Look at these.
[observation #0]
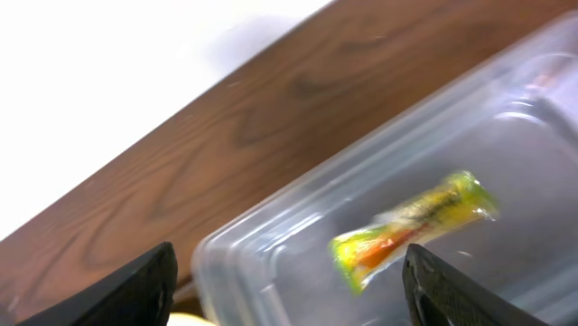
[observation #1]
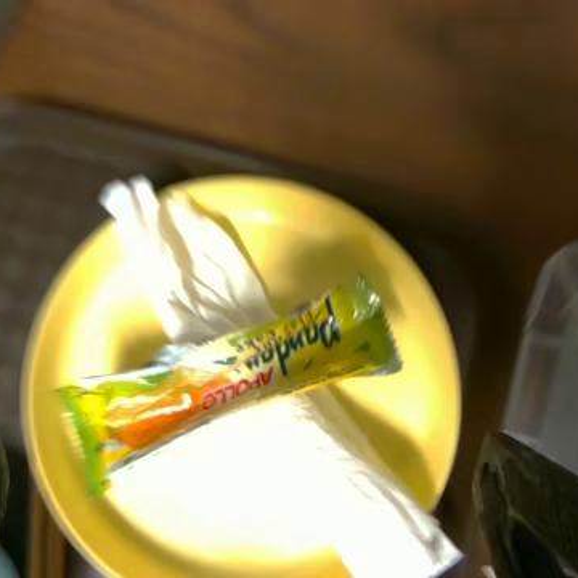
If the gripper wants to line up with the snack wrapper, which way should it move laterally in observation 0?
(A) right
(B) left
(A)
